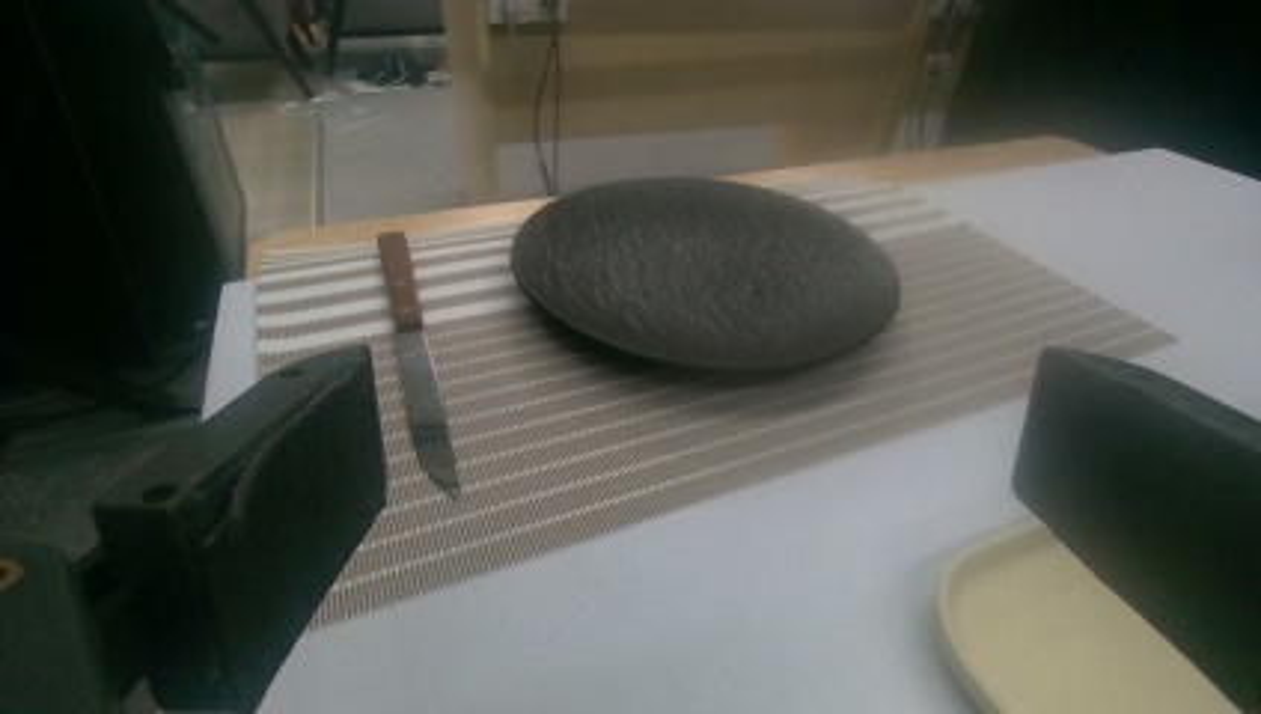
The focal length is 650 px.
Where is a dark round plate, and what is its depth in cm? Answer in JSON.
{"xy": [703, 272], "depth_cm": 36.7}
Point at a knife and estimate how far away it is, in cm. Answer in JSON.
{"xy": [423, 400], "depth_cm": 28.1}
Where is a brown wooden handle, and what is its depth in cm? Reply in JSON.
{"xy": [391, 242], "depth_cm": 37.2}
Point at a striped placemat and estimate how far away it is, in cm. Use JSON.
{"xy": [605, 438], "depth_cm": 26.8}
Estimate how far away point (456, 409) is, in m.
0.277
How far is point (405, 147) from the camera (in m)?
2.107
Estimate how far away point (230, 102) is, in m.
2.383
